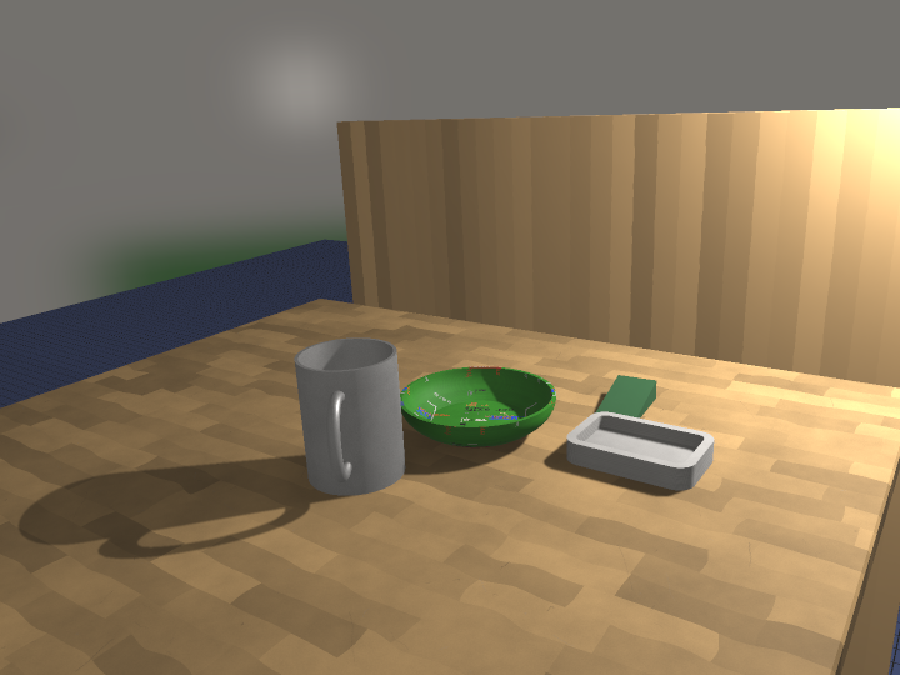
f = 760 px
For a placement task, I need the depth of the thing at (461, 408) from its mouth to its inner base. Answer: ~0.029 metres.
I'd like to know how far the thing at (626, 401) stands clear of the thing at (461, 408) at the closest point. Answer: ~0.043 metres.
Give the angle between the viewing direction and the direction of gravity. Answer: ~72 deg.
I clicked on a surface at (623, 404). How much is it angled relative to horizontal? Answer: ~13 deg.
